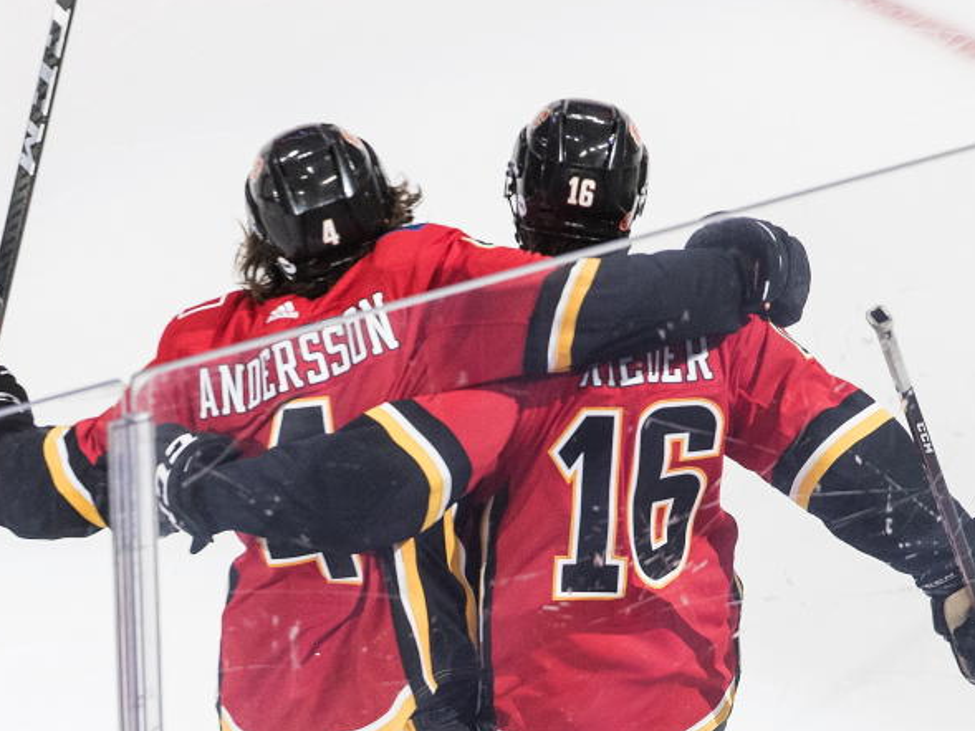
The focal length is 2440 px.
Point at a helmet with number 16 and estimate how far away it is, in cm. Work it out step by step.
Pixel: (576, 177)
Endpoints: (537, 252), (613, 105)
Span in pixels = √((613 - 537)² + (252 - 105)²) = 165 px
Physical span ≈ 33.8 cm
Depth = focal length · physical span / span in pixels = 2440 · 33.8 / 165 = 499.8 cm
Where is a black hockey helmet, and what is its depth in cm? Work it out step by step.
Pixel: (318, 197)
Endpoints: (295, 128), (340, 267)
Span in pixels = √((340 - 295)² + (267 - 128)²) = 146 px
Physical span ≈ 28.1 cm
Depth = focal length · physical span / span in pixels = 2440 · 28.1 / 146 = 469.6 cm
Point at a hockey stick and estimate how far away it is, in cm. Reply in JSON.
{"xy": [967, 581], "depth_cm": 401.2}
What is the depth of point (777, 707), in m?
4.058
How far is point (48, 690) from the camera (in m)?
3.887
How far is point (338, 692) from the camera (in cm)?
395.8
